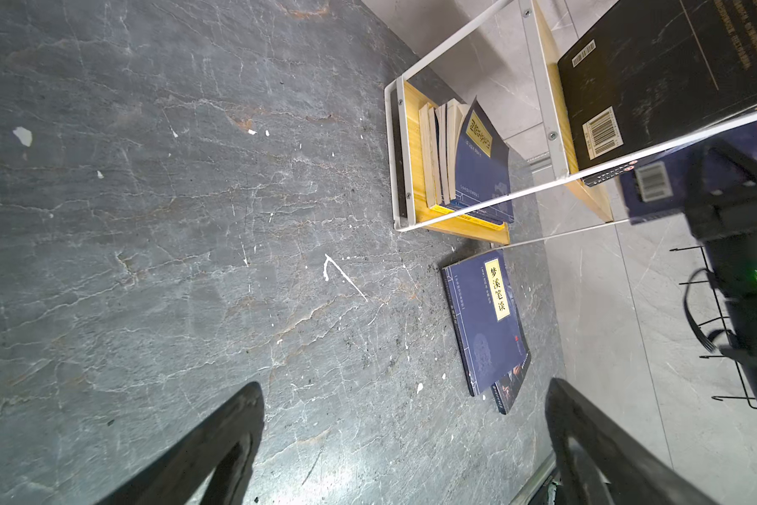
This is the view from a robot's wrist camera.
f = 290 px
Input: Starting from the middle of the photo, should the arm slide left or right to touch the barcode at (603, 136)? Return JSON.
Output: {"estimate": "right"}
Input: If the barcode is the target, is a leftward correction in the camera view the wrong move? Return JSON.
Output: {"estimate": "yes"}
